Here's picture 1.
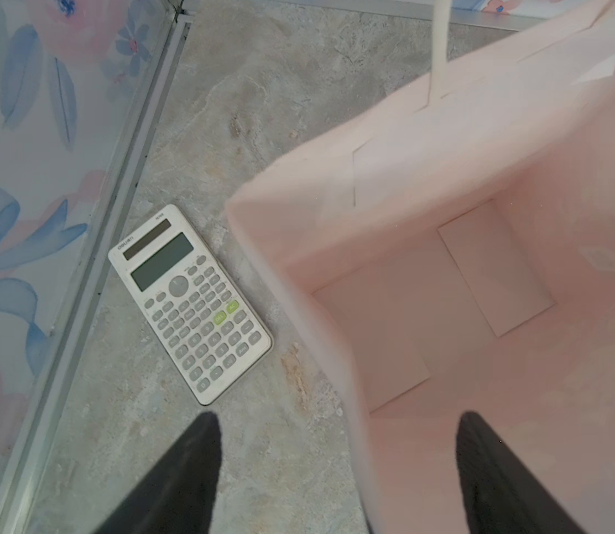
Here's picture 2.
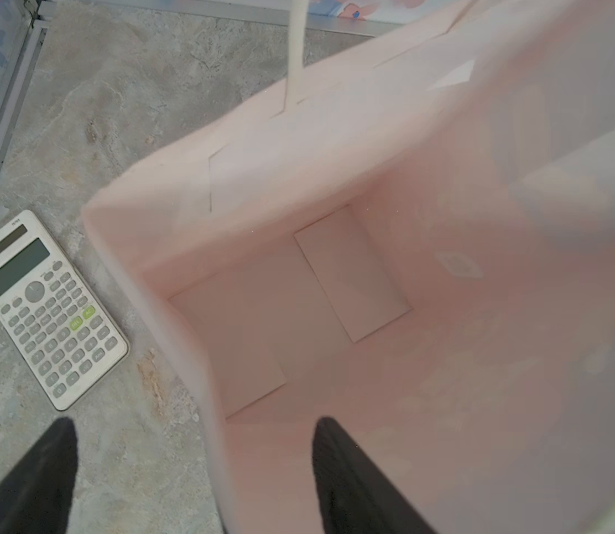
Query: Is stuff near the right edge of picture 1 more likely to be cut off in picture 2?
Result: no
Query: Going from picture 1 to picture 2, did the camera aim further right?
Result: yes
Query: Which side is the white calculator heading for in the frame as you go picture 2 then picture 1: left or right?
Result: right
